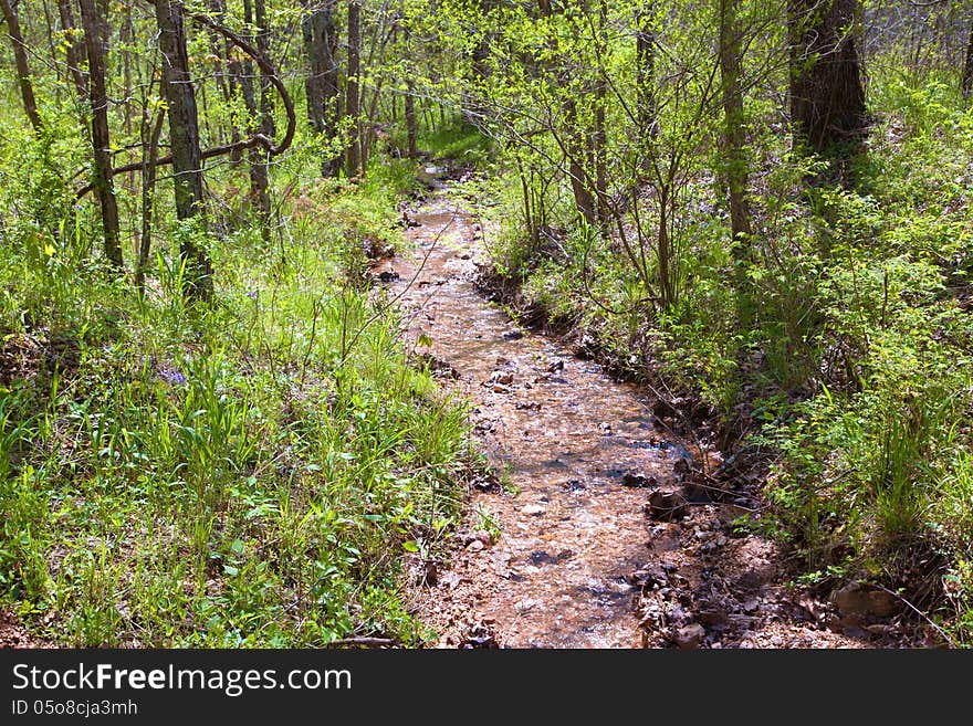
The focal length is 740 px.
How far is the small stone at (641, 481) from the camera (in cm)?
522.3
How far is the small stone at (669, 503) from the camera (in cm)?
482.8
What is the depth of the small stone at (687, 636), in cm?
355.7
